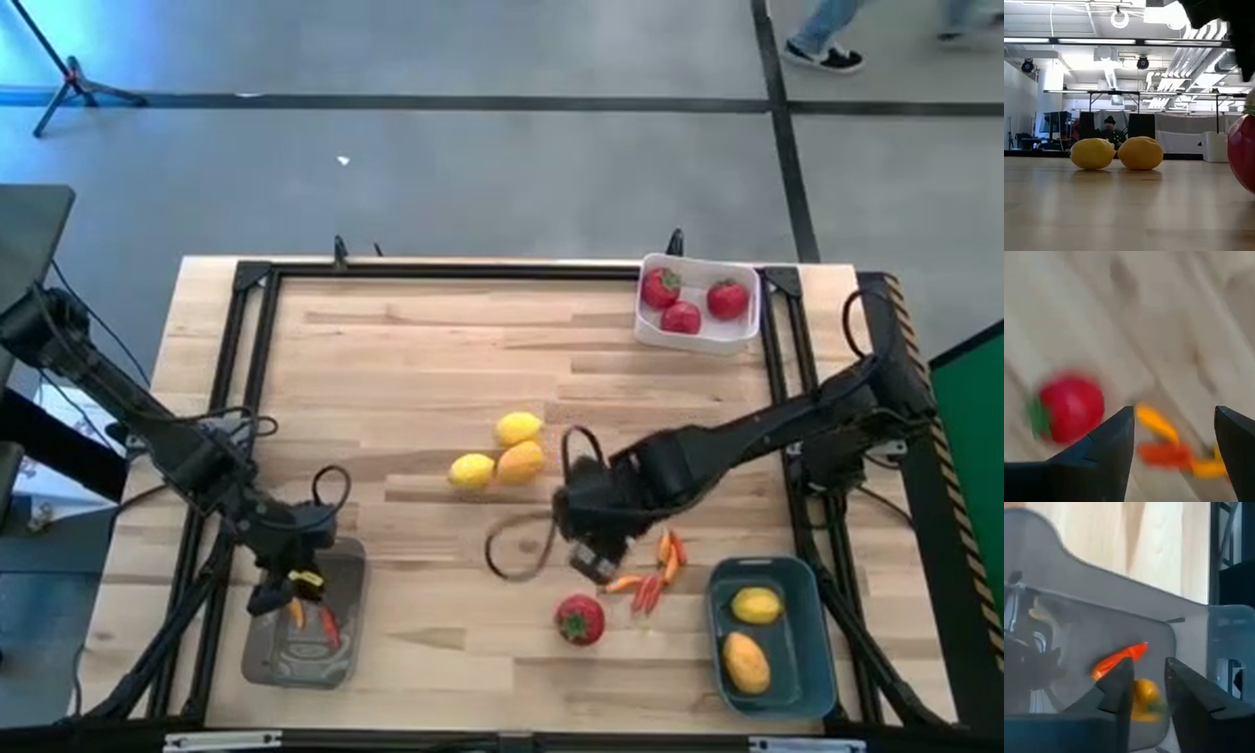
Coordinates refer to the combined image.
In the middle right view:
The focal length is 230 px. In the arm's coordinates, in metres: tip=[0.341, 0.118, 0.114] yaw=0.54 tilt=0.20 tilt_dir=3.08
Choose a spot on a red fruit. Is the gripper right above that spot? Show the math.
Red fruit: pixel (1069, 408)
Spot straight below the gripper: (1188, 366)
Error right in the image ≈ -0.092 m
Error up in the image ≈ -0.024 m
Image right, in the arm's axes = (cos(yaw), sin(yaw)) = (cos(0.54), sin(0.54)) = (0.858, 0.514)
Image up, in the arm's axes = (-sin(yaw), cos(yaw)) = (-0.514, 0.858)
Move = error right × image right + error up × image up = -0.092 × (0.858, 0.514) + (-0.024) × (-0.514, 0.858) = (-0.067, -0.068) m
Target = tip + move = (0.341, 0.118) + (-0.067, -0.068) = (0.274, 0.050) m
Distance to move = √((-0.067)² + (-0.068)²) = 0.095 m
Lined up (within 0.02 m)? 0.095 ≥ 0.02, so no
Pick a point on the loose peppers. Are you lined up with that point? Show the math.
Loose peppers: pixel (1170, 446)
Spot straight below the gripper: (1188, 366)
Error right in the image ≈ -0.015 m
Error up in the image ≈ -0.085 m
Image right, in the arm's axes = (cos(yaw), sin(yaw)) = (cos(0.54), sin(0.54)) = (0.858, 0.514)
Image up, in the arm's axes = (-sin(yaw), cos(yaw)) = (-0.514, 0.858)
Move = error right × image right + error up × image up = -0.015 × (0.858, 0.514) + (-0.085) × (-0.514, 0.858) = (0.031, -0.081) m
Target = tip + move = (0.341, 0.118) + (0.031, -0.081) = (0.372, 0.037) m
Distance to move = √(0.031² + (-0.081)²) = 0.087 m
Lined up (within 0.02 m)? 0.087 ≥ 0.02, so no
